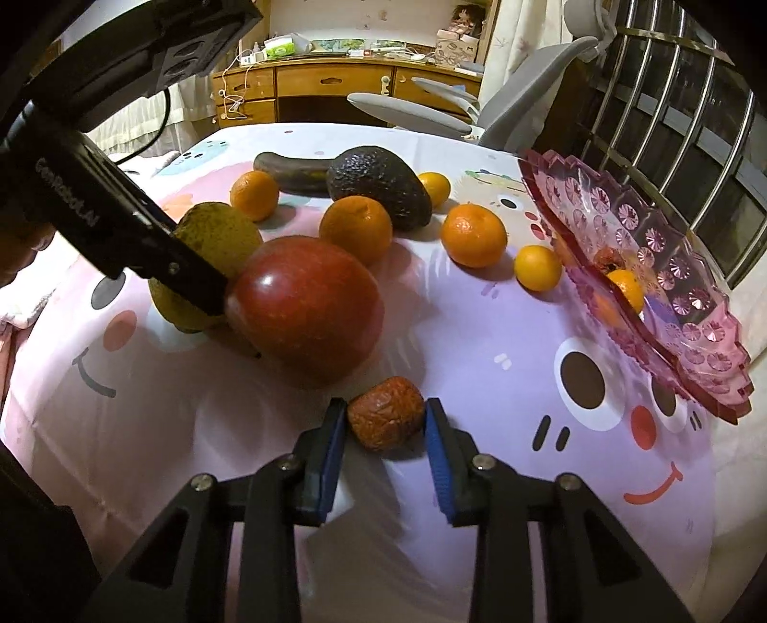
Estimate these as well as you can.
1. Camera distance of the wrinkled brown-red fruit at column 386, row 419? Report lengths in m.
0.107 m
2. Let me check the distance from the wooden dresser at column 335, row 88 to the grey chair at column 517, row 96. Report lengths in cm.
83.9 cm
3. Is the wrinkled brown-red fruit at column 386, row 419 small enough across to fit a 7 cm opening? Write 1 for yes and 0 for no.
1
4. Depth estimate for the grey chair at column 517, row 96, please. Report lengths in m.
0.382 m
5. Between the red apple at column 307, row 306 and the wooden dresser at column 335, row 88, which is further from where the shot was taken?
The wooden dresser
